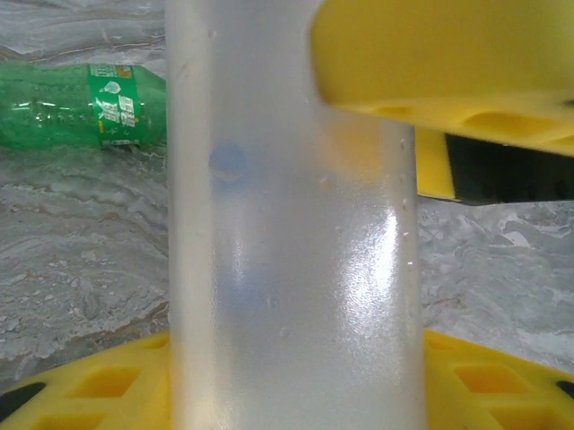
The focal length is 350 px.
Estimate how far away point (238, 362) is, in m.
0.063
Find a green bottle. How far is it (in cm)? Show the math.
Location: (88, 105)
Edges: (83, 64), (83, 144)
Apparent size = 144 − 64 = 80 px
Physical size ≈ 5.8 cm
Depth = focal length × physical size ÷ apparent size = 350 × 5.8 ÷ 80 = 25.4 cm
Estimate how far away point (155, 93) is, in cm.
27.3
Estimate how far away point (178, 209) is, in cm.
7.0
